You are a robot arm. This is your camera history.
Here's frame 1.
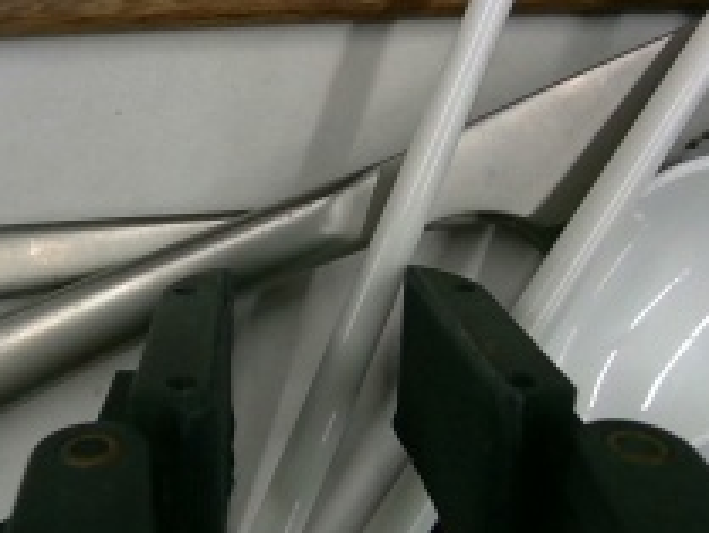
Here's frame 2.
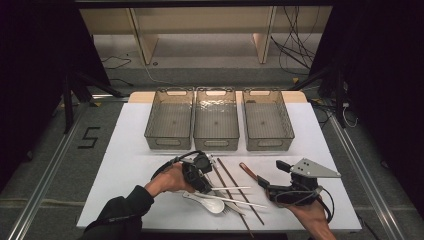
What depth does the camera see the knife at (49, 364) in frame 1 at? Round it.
The camera is 11 centimeters from the knife at (49, 364) in frame 1.

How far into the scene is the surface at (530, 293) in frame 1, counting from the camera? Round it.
Around 11 centimeters.

